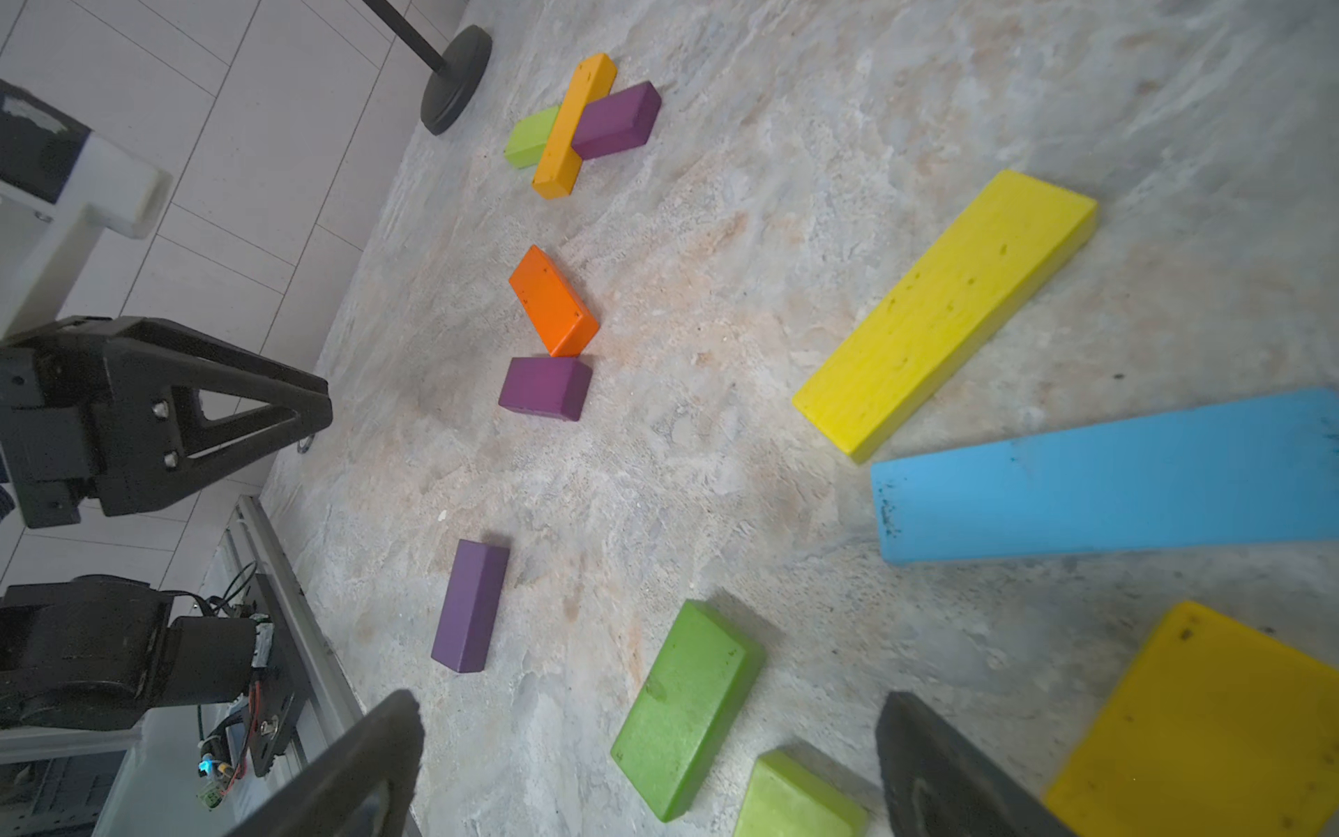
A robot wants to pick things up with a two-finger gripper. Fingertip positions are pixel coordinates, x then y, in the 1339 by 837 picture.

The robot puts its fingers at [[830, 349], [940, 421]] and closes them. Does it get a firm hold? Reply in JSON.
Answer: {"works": true}

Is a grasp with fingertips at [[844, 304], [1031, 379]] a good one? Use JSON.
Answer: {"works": true}

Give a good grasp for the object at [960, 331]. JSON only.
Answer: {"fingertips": [[870, 292], [1003, 378]]}

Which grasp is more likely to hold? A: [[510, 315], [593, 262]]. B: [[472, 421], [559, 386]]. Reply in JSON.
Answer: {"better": "A", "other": "finger_hits_object"}

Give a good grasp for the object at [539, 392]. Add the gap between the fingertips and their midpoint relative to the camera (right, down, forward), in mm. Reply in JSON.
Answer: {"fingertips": [[516, 334], [605, 267]], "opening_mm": 79, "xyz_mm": [-57, -82, 294]}

